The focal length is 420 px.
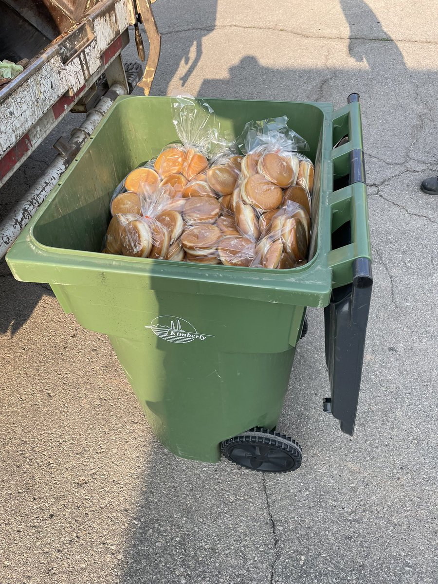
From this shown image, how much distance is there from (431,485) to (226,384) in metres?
1.04

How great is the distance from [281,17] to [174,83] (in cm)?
229

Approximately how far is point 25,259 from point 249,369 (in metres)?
0.72

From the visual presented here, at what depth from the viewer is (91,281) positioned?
107 cm

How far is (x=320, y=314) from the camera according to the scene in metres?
2.48

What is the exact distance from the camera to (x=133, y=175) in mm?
1587

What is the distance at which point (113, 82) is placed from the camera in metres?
2.59

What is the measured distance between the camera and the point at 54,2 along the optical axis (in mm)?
2912

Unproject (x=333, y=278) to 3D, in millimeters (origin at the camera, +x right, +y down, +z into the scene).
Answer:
(270, -33, 1004)

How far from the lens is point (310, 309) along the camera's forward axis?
8.37 feet

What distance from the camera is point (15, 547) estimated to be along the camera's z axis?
1.63 metres

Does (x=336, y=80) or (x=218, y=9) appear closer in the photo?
(x=336, y=80)

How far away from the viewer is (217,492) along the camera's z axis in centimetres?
175

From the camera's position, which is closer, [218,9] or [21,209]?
[21,209]

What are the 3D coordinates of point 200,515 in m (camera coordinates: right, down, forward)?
(-0.07, 0.89, 1.69)

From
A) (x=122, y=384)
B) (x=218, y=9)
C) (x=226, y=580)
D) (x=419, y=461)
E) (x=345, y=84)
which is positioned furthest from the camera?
(x=218, y=9)

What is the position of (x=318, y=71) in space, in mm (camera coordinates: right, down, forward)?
(1057, -2350, 4523)

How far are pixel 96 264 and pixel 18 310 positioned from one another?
5.58 ft

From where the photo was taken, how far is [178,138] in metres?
1.74

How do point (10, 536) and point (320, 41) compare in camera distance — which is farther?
point (320, 41)

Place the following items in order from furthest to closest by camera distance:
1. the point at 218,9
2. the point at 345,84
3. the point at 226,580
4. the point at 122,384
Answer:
the point at 218,9 > the point at 345,84 > the point at 122,384 > the point at 226,580

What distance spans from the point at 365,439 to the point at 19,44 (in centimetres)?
351

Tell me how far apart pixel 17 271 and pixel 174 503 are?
1.16 metres
